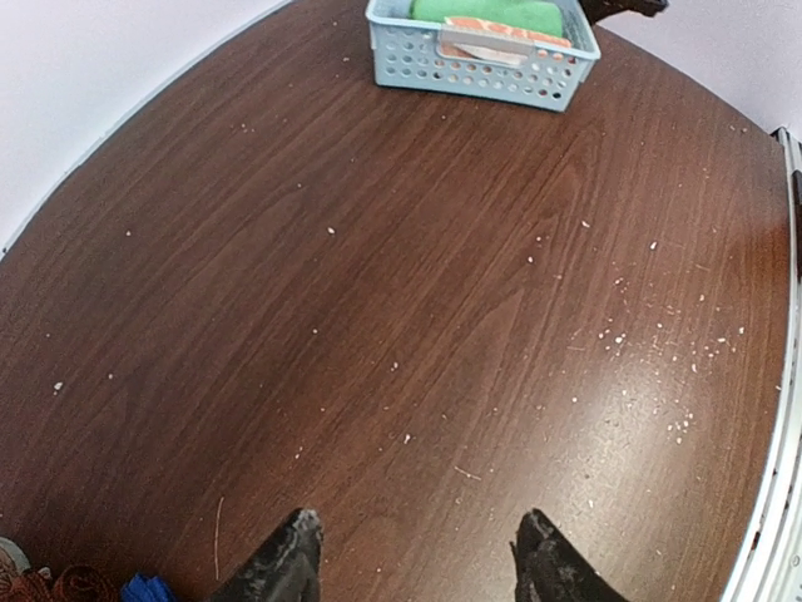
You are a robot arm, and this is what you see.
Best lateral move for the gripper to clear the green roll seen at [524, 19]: left.
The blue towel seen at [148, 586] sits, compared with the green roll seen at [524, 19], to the left in the photo.
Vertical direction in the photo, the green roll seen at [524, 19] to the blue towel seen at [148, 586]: down.
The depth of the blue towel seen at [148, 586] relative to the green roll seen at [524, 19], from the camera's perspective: closer.
